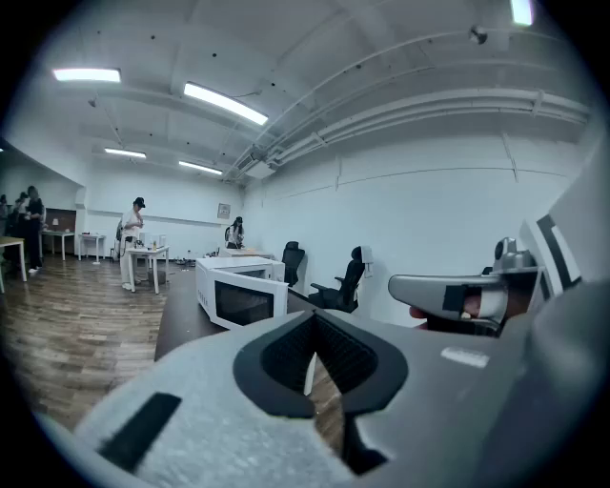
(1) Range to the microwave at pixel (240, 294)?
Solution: 48 cm.
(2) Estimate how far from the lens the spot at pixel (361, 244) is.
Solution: 196 cm.
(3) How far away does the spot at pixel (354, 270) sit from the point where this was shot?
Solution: 155 cm.
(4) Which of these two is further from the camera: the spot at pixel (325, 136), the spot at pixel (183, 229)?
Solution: The spot at pixel (183, 229).
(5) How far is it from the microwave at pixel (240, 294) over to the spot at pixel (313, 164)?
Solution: 289 cm.
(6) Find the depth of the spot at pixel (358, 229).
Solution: 201 cm.
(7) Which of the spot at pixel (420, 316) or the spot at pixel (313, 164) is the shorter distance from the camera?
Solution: The spot at pixel (420, 316).
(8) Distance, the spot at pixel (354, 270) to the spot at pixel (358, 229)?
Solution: 71 cm.
